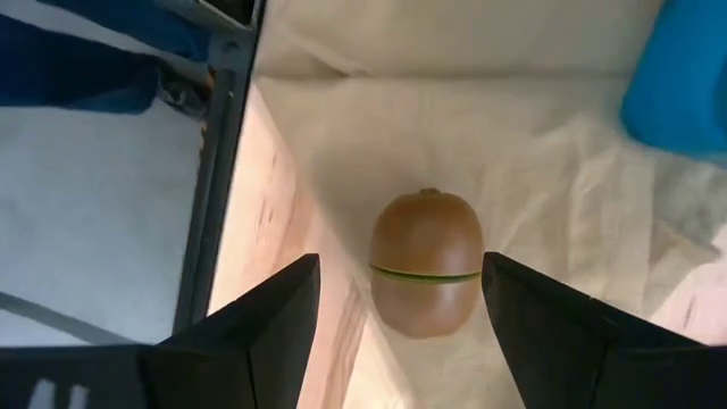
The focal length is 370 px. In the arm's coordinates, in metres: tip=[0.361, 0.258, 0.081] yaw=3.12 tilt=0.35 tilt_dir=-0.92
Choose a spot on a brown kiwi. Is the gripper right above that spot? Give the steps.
Brown kiwi: at (426, 276)
Spot straight below the gripper: (419, 245)
Gap right in the picture: about 0.002 m
Gap up in the picture: about -0.012 m
Picture right, in the arm's axes = (cos(yaw), sin(yaw)) = (cos(3.12), sin(3.12)) = (-1.000, 0.022)
Picture up, in the arm's axes = (-sin(yaw), cos(yaw)) = (-0.022, -1.000)
Move = gap right * picture right + gap up * picture up = 0.002 * (-1.000, 0.022) + (-0.012) * (-0.022, -1.000) = (-0.002, 0.012) m
New position = tip + move = (0.361, 0.258) + (-0.002, 0.012) = (0.359, 0.270) m
Length of the move = sqrt((-0.002)^2 + 0.012^2) = 0.012 m
Lined up (within 0.02 m)? 0.012 < 0.02, so yes
